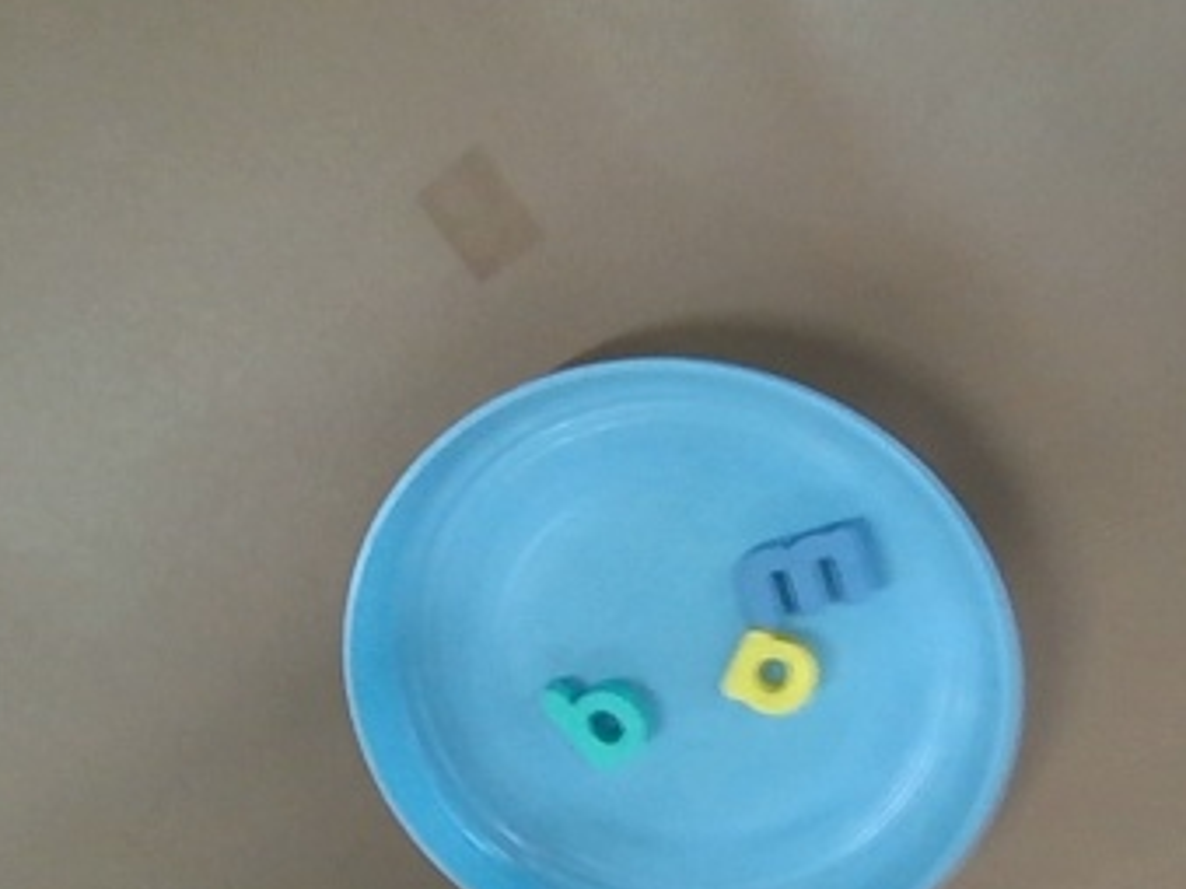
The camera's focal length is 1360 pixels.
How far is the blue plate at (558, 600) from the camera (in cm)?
39.9
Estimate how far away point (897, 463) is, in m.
0.368
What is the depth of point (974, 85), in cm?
34.5
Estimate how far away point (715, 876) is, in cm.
44.0
